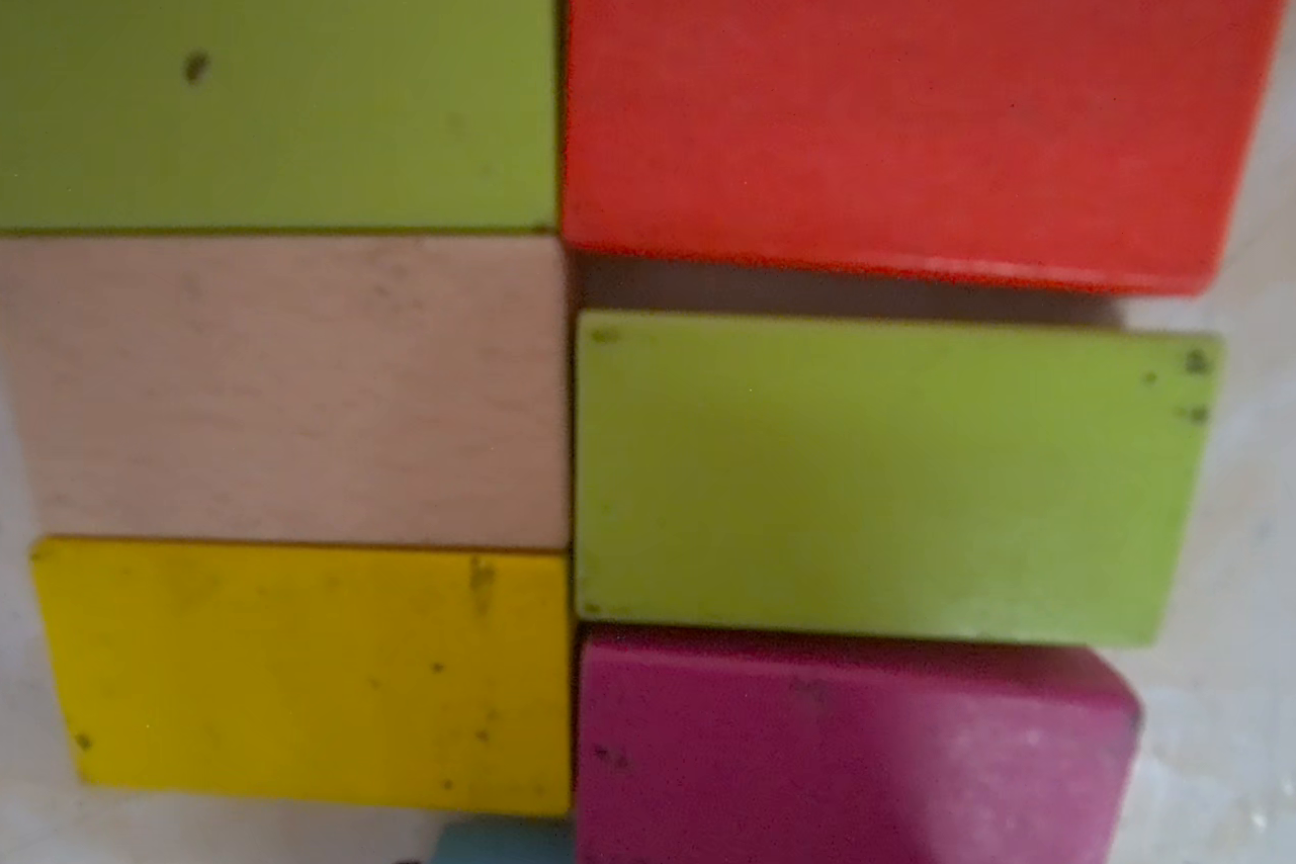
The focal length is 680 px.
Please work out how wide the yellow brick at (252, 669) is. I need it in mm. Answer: 29
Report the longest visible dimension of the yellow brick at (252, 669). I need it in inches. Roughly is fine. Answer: 2
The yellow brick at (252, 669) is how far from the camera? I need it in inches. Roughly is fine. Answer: 3
